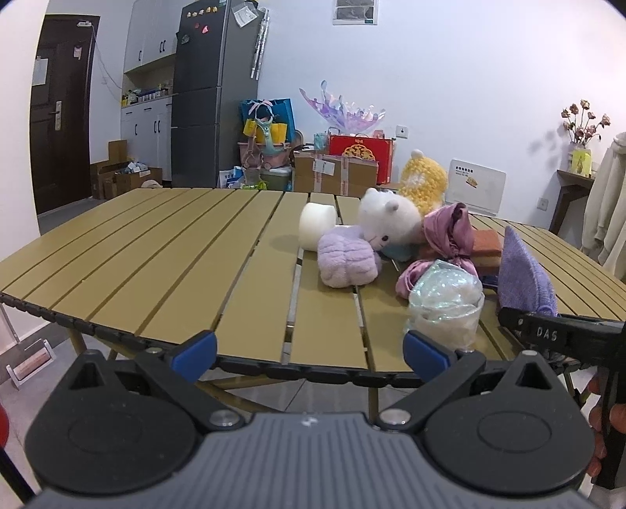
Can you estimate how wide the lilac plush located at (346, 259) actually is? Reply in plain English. 57 millimeters wide.
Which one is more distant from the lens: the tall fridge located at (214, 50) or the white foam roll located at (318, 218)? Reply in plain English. That would be the tall fridge.
